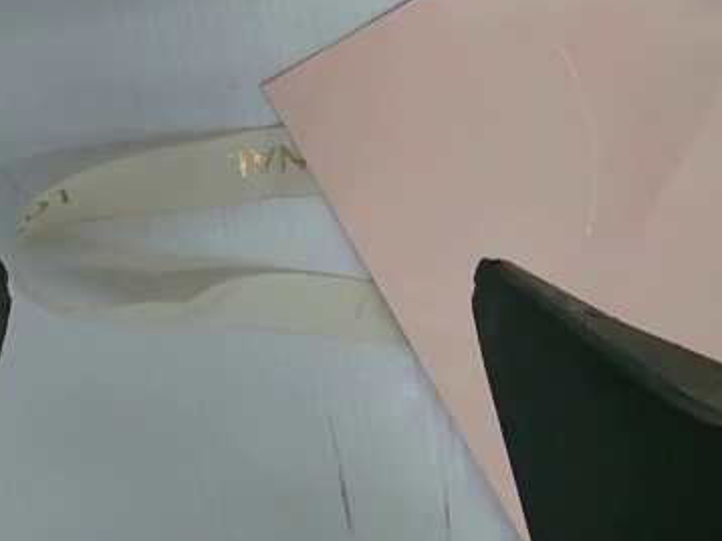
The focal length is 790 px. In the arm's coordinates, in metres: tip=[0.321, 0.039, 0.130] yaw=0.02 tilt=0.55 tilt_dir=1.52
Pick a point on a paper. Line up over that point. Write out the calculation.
Paper: at (644, 136)
Where the gripper would land: (226, 122)
Gap right in the image ≈ 0.140 m
Gap up in the image ≈ -0.006 m
Image right, in the arm's axes = (cos(yaw), sin(yaw)) = (cos(0.02), sin(0.02)) = (1.000, 0.020)
Image up, in the arm's axes = (-sin(yaw), cos(yaw)) = (-0.020, 1.000)
Move = gap right × image right + gap up × image up = 0.140 × (1.000, 0.020) + (-0.006) × (-0.020, 1.000) = (0.140, -0.003) m
Goal = tip + move = (0.321, 0.039) + (0.140, -0.003) = (0.461, 0.036) m
Distance to move = √(0.140² + (-0.003)²) = 0.140 m
Lined up before moving (within 0.02 m)? 0.140 ≥ 0.02, so no
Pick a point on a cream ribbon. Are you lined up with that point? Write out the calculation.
Cream ribbon: at (170, 182)
Where the gripper would land: (226, 122)
Gap right in the image ≈ -0.019 m
Gap up in the image ≈ -0.021 m
Image right, in the arm's axes = (cos(yaw), sin(yaw)) = (cos(0.02), sin(0.02)) = (1.000, 0.020)
Image up, in the arm's axes = (-sin(yaw), cos(yaw)) = (-0.020, 1.000)
Move = gap right × image right + gap up × image up = -0.019 × (1.000, 0.020) + (-0.021) × (-0.020, 1.000) = (-0.019, -0.021) m
Goal = tip + move = (0.321, 0.039) + (-0.019, -0.021) = (0.302, 0.018) m
Distance to move = √((-0.019)² + (-0.021)²) = 0.028 m
Lined up (within 0.02 m)? 0.028 ≥ 0.02, so no
